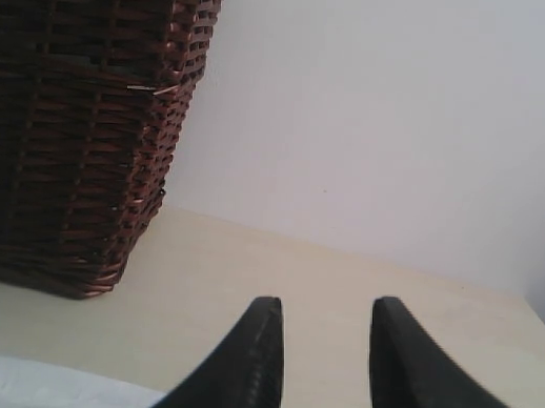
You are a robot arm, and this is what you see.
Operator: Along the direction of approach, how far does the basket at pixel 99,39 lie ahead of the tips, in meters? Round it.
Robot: 0.29 meters
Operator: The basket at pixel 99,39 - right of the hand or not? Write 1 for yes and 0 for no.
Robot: 0
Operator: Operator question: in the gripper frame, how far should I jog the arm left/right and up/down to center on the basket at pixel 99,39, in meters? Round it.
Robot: left 0.16 meters; up 0.04 meters
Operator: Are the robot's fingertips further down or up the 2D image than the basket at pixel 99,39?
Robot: down
